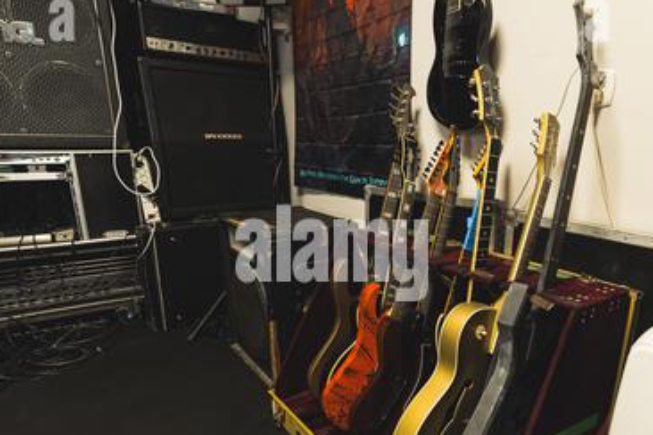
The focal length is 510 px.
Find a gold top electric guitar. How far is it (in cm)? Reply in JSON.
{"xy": [462, 361], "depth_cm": 113.2}
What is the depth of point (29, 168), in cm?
205.0
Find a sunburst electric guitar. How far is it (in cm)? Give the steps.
Position in the image: (389, 216)
Endpoints: (318, 398), (414, 91)
Size in the image = √((414 - 318)² + (398 - 91)²) = 322 px
Real size ≈ 95.2 cm
Depth = focal length · real size / size in the image = 510 · 95.2 / 322 = 150.8 cm
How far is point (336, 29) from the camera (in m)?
1.976
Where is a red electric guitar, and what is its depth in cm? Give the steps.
Position in the image: (386, 325)
Endpoints: (350, 432), (457, 136)
Size in the image = √((457 - 350)² + (432 - 136)²) = 315 px
Real size ≈ 84.0 cm
Depth = focal length · real size / size in the image = 510 · 84.0 / 315 = 136.0 cm
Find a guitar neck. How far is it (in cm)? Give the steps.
Position in the image: (568, 188)
Endpoints: (543, 291), (587, 72)
Size in the image = √((587 - 543)² + (291 - 72)²) = 223 px
Real size ≈ 49.2 cm
Depth = focal length · real size / size in the image = 510 · 49.2 / 223 = 112.5 cm
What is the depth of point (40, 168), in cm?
207.2
